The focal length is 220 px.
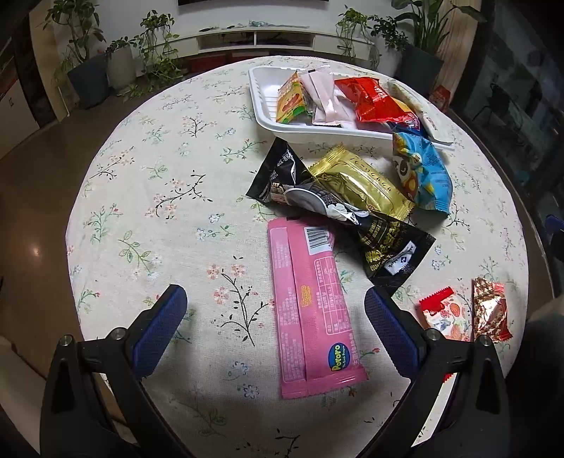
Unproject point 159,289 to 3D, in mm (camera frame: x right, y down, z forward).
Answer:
(-79, 43, 130)

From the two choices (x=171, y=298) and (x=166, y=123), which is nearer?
(x=171, y=298)

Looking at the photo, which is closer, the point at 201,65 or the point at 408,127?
the point at 408,127

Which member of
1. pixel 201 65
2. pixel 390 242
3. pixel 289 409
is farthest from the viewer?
pixel 201 65

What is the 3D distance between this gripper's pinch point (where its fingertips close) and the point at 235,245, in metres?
0.041

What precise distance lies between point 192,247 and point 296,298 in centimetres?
8.1

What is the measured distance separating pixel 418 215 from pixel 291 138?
142 mm

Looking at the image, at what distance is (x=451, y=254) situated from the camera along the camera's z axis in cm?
15.4

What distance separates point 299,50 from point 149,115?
1885 mm

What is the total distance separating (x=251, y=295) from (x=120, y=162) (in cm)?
21.0

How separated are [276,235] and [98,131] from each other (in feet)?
5.778

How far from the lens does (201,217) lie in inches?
6.40

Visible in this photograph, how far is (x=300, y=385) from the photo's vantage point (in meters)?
0.096

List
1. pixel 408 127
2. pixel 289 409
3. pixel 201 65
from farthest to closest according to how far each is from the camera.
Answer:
1. pixel 201 65
2. pixel 408 127
3. pixel 289 409

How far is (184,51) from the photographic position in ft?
4.104

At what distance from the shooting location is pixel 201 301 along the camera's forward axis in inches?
5.06

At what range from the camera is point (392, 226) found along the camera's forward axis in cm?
12.5

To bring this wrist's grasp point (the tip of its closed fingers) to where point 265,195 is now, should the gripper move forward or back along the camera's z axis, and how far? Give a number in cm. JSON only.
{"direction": "forward", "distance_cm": 3.6}

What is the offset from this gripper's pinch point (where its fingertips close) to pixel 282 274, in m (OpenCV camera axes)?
(0.005, -0.005, 0.001)

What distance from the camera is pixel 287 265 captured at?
0.440ft

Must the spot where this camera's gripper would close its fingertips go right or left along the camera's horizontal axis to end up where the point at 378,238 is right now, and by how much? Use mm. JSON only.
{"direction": "right", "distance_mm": 64}

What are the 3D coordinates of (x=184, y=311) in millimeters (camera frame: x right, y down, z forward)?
(-50, 48, 108)

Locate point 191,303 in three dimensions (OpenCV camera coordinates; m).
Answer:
(-0.054, 0.050, 0.128)

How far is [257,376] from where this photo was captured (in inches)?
4.11

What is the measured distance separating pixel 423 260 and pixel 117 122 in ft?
5.831

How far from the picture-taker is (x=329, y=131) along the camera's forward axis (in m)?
0.178

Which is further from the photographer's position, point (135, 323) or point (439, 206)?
point (439, 206)
